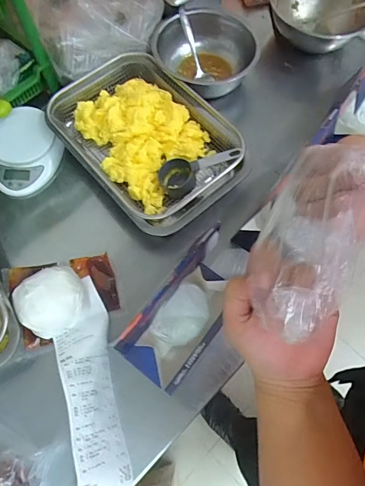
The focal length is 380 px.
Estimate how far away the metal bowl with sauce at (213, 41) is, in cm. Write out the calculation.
Edges: (159, 23), (241, 82)
Actual size: about 18.5 cm
Apparent size = sqrt((241 - 159)^2 + (82 - 23)^2) = 101 px
Distance = focal length * actual size / apparent size = 380 * 18.5 / 101 = 69.6 cm
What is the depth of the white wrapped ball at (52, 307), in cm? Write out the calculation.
Edges: (18, 321), (82, 283)
Actual size: about 9.9 cm
Apparent size = sqrt((82 - 18)^2 + (321 - 283)^2) = 74 px
Distance = focal length * actual size / apparent size = 380 * 9.9 / 74 = 50.8 cm
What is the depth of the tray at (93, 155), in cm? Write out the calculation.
Edges: (90, 72), (210, 206)
Actual size: about 29.4 cm
Apparent size = sqrt((210 - 90)^2 + (206 - 72)^2) = 180 px
Distance = focal length * actual size / apparent size = 380 * 29.4 / 180 = 62.1 cm
